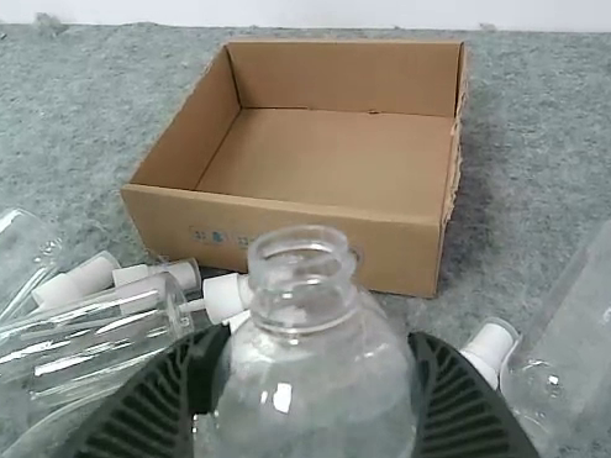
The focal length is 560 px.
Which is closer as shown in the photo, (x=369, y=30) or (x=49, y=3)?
(x=369, y=30)

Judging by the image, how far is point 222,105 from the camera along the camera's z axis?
36.8 cm

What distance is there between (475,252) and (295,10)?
290 mm

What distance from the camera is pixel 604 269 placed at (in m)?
0.267

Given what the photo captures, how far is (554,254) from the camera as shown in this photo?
0.277 m

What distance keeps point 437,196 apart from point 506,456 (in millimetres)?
240

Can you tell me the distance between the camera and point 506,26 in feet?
1.420

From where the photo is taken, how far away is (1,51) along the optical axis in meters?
0.526

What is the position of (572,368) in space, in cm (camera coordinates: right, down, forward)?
(11.2, 5.8, 23.3)

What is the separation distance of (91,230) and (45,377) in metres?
0.098

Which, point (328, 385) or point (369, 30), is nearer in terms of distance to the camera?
point (328, 385)

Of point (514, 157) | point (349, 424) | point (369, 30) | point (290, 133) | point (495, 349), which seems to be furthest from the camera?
point (369, 30)

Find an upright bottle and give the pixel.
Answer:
(300,291)

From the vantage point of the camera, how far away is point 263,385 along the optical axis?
11.0cm

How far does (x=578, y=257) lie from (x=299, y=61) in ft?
0.668

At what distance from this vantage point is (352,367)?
0.109m

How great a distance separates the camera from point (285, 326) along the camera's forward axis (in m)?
0.111

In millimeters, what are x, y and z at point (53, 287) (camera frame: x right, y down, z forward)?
(-130, 30, 290)
